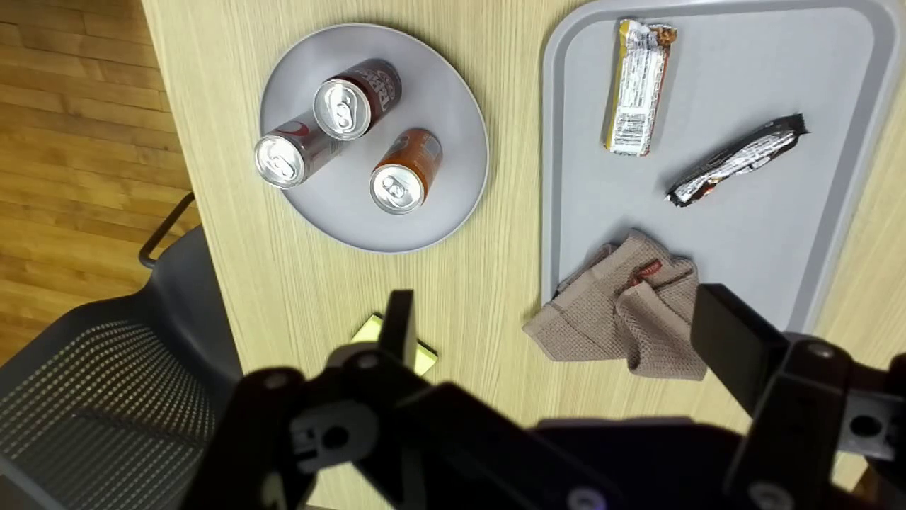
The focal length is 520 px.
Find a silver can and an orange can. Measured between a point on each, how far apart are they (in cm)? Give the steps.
Silver can: at (294, 151), depth ≈ 48.9 cm
Orange can: at (404, 172), depth ≈ 48.2 cm
Difference across the image ≈ 10.7 cm
Depth difference = 48.9 − 48.2 = 0.7 cm
Distance = √(difference across the image² + depth difference²) = √(10.7² + 0.7²) = 10.7 cm
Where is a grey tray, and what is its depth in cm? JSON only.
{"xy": [772, 59], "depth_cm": 47.2}
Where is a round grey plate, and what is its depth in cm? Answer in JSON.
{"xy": [331, 200], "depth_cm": 63.2}
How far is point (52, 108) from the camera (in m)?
1.499
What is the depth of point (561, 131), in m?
0.538
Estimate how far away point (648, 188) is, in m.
0.555
